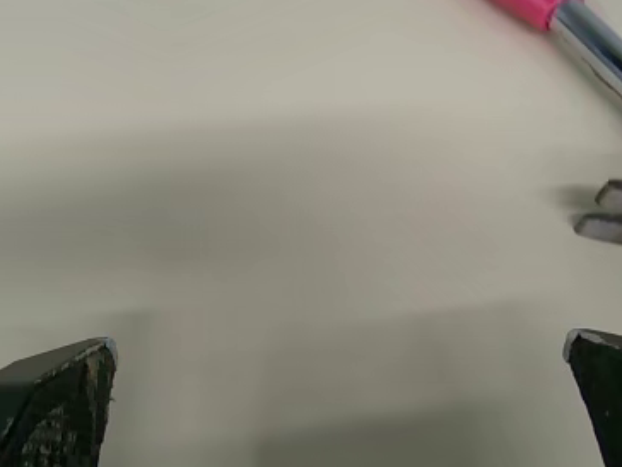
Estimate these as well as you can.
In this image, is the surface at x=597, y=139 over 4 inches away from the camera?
Yep
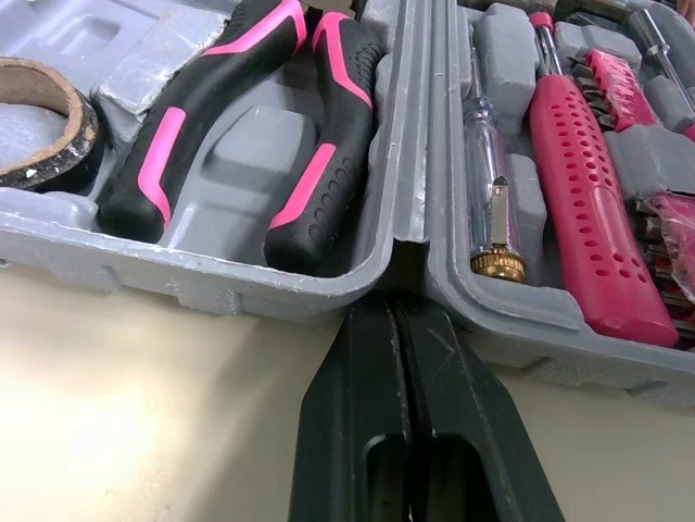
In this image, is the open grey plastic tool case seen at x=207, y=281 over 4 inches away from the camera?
Nope
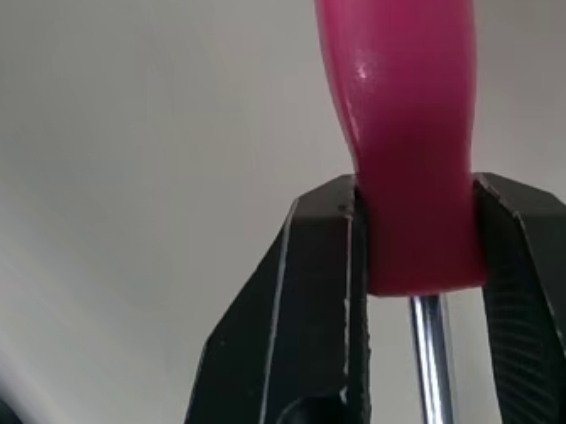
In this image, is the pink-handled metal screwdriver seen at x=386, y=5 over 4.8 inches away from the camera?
Nope
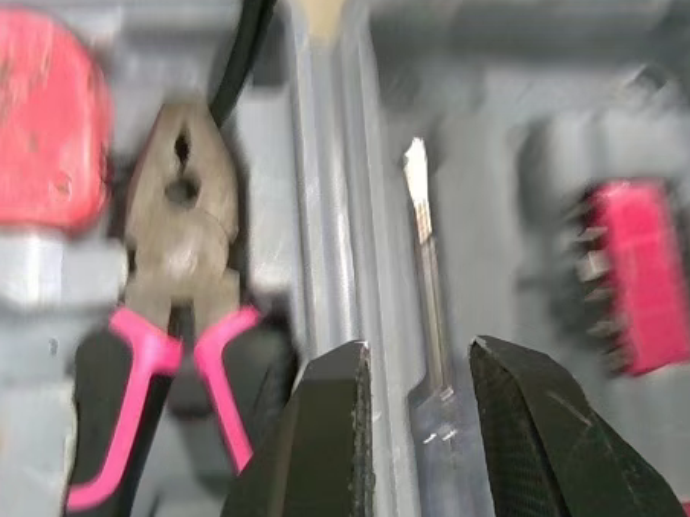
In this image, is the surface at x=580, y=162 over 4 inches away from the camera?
Yep
